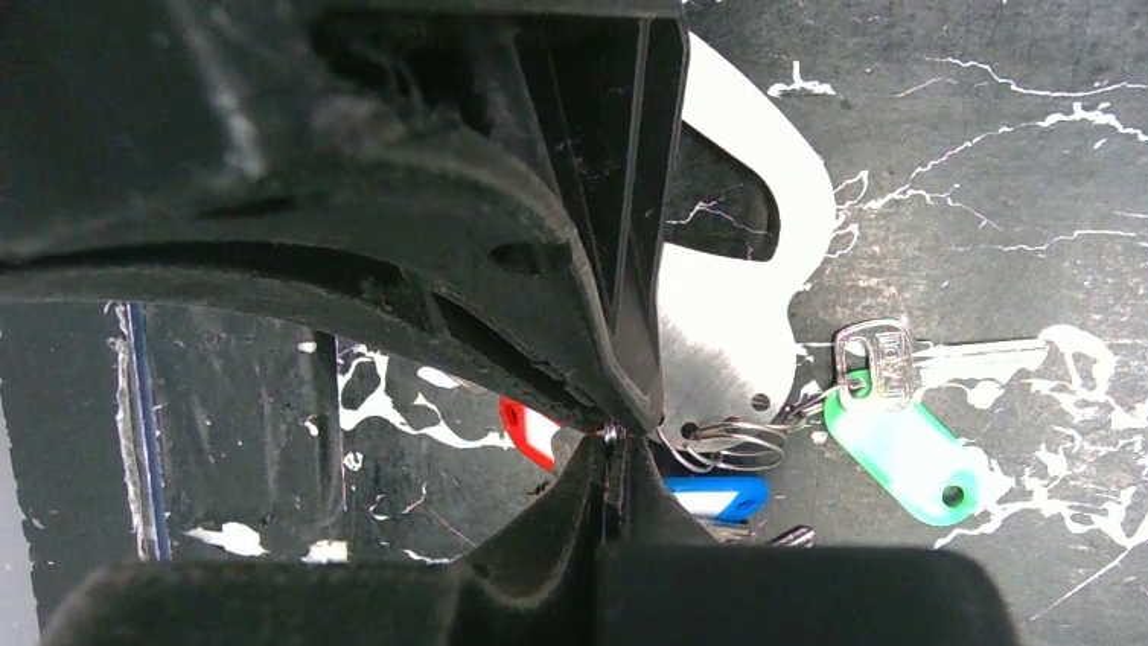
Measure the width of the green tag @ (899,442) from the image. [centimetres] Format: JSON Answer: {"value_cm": 2.2}
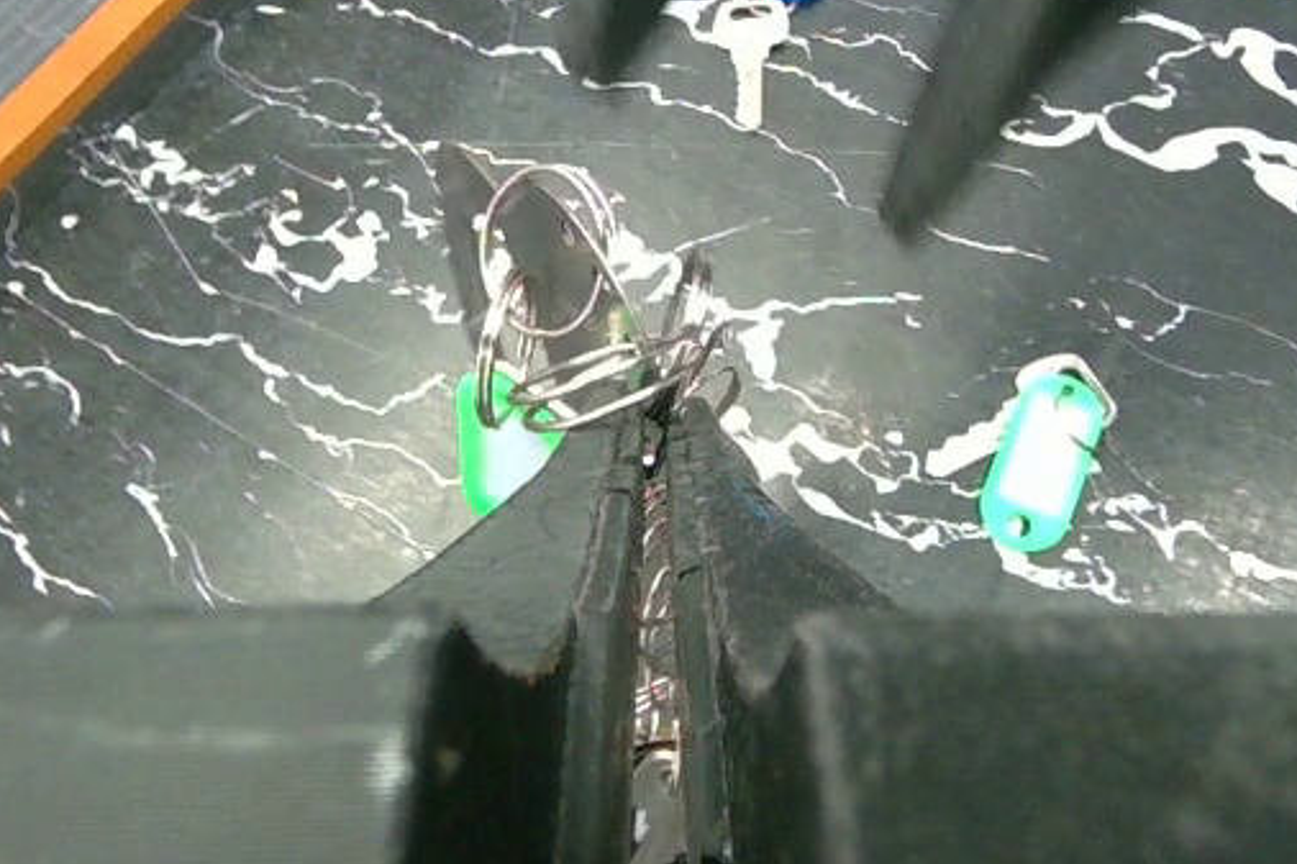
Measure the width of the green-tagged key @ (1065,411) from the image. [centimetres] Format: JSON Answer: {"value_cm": 2.3}
